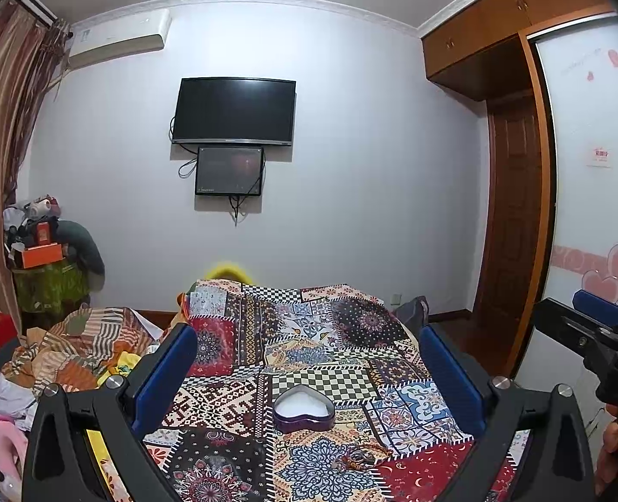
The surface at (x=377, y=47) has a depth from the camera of 153 cm.
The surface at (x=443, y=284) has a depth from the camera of 204 cm.
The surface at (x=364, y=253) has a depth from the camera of 181 cm.
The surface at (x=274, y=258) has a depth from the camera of 168 cm.
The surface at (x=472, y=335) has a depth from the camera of 182 cm.
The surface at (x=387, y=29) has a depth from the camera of 151 cm.
